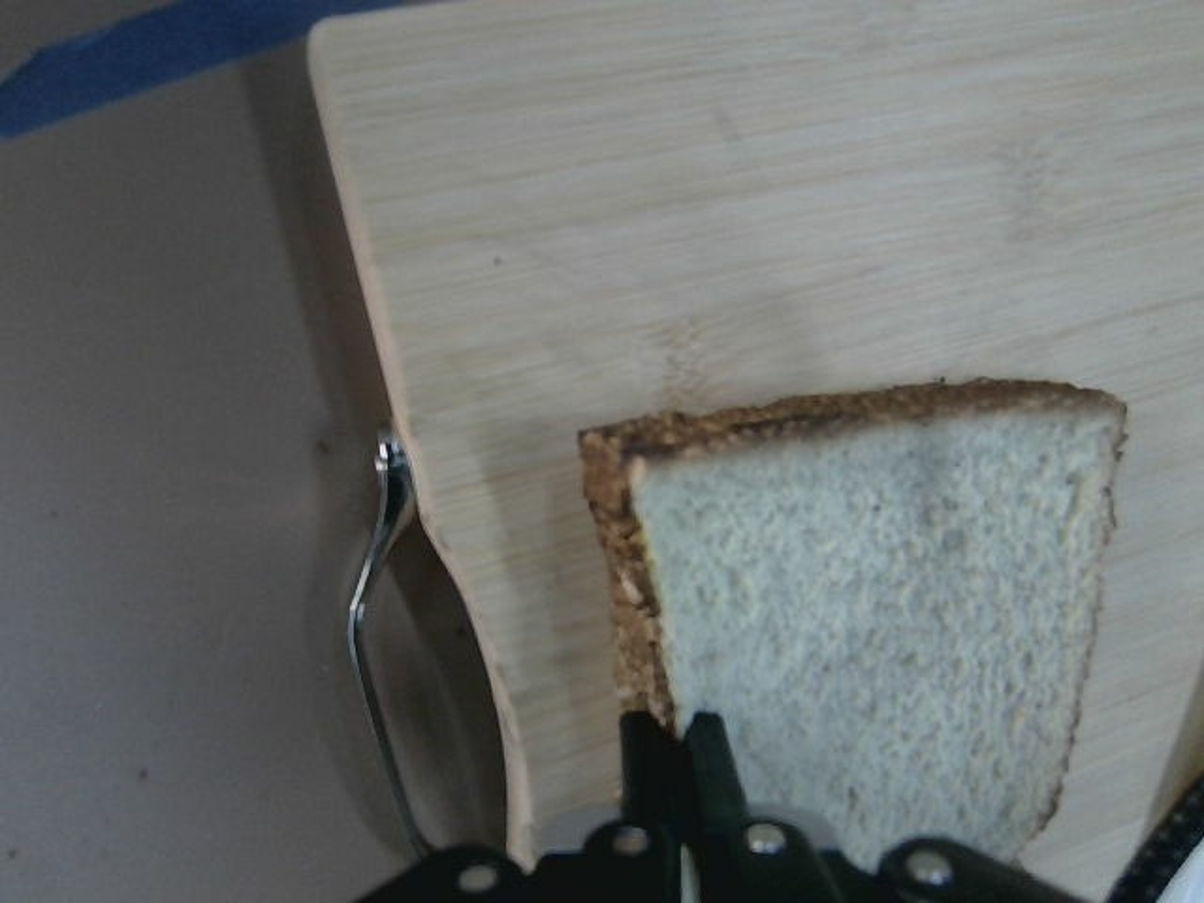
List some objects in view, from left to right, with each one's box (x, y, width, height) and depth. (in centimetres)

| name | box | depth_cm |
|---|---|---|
| blue tape | [0, 0, 397, 137] | 13.3 |
| wooden cutting board | [310, 0, 894, 894] | 14.7 |
| bread slice | [579, 380, 546, 487] | 16.7 |

